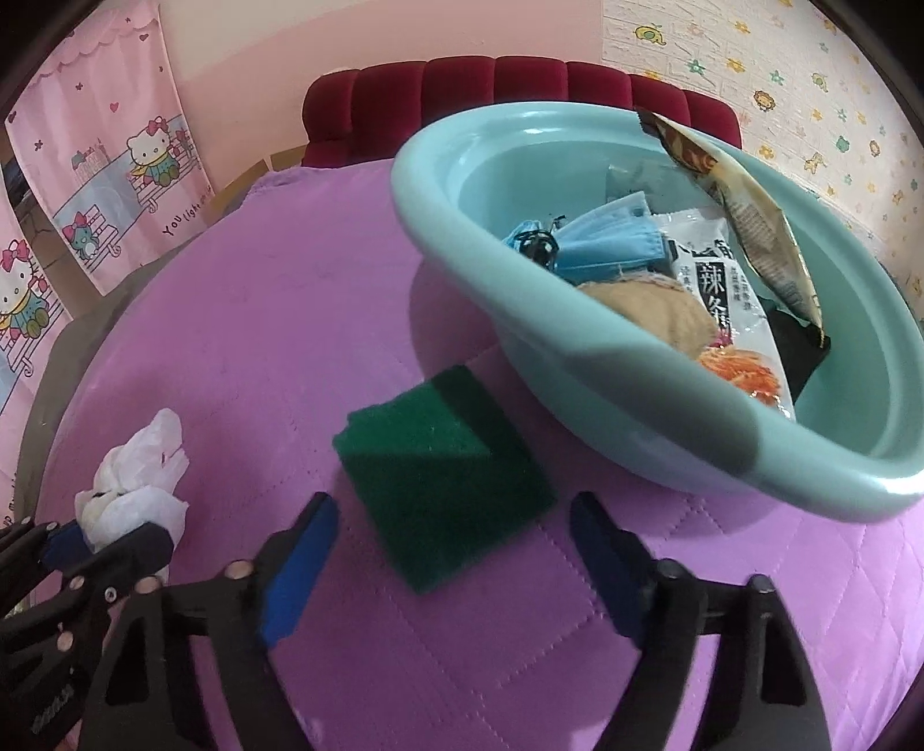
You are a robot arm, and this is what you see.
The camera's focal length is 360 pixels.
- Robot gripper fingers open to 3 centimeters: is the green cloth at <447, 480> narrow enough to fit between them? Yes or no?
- No.
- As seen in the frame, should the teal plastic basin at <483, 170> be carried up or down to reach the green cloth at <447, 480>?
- Down.
